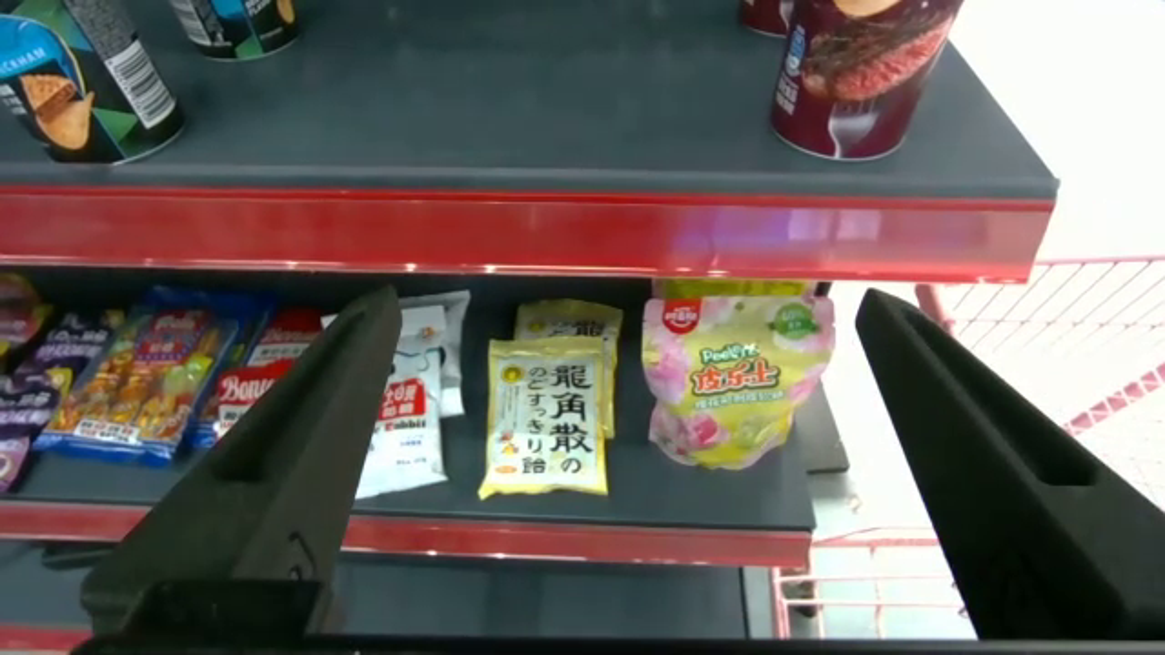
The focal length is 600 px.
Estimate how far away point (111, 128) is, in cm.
28.6
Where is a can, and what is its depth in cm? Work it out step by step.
Position in the image: (863, 48)
Edges: (785, 53), (923, 86)
Size in pixels = sqrt((923 - 785)^2 + (86 - 53)^2) = 142 px
Actual size ≈ 6.0 cm
Depth = focal length * actual size / size in pixels = 600 * 6.0 / 142 = 25.4 cm
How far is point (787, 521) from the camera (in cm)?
59.7
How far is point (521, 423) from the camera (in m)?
0.643
